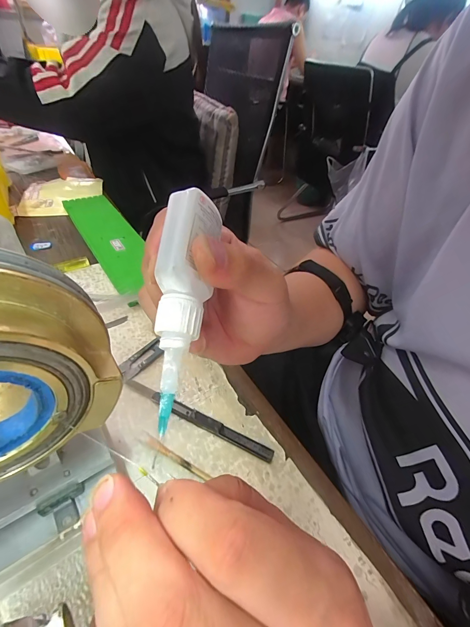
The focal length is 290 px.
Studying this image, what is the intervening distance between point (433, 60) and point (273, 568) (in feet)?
1.082

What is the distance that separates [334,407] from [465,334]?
16.8 centimetres

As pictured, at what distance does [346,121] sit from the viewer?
1.419m

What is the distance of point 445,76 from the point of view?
0.207 meters

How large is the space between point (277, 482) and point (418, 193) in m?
0.265

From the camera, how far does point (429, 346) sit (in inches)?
9.83

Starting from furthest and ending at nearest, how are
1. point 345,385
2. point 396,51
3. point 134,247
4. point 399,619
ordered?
point 396,51 > point 134,247 > point 345,385 > point 399,619

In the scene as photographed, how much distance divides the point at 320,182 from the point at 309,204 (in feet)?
1.264

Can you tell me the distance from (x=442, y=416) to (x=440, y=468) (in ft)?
0.134

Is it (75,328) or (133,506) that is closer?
(133,506)

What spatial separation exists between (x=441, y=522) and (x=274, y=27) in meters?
1.005

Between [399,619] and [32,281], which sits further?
[399,619]

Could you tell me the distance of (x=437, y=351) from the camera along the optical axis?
9.61 inches

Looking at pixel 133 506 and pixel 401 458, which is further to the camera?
pixel 401 458

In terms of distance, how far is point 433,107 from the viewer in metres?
0.216

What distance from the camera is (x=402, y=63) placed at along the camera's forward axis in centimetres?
128.7

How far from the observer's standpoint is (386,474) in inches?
10.19

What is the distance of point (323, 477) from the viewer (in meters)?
0.252

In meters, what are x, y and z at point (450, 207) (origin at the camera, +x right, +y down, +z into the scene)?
(0.164, -0.081, 0.225)

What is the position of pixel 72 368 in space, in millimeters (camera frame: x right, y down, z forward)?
(-73, 25, 132)

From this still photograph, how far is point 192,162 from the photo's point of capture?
87.1 centimetres

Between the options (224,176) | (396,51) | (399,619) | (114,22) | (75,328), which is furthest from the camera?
(396,51)

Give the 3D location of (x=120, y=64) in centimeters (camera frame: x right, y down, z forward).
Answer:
(-21.4, -46.6, 55.1)
